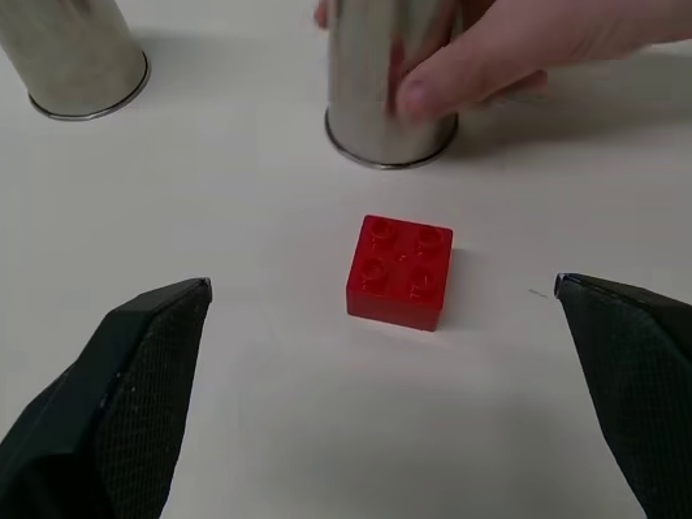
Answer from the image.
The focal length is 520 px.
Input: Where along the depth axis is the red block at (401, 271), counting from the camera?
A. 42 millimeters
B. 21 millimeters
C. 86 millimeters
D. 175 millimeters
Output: D
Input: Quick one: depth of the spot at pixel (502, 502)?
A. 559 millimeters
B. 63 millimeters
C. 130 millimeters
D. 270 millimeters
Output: C
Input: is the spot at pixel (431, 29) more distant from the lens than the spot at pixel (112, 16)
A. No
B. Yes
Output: A
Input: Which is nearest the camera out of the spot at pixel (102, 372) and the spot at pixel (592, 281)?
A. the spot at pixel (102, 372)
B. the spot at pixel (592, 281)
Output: A
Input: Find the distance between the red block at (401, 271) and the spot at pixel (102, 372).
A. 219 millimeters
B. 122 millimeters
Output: B
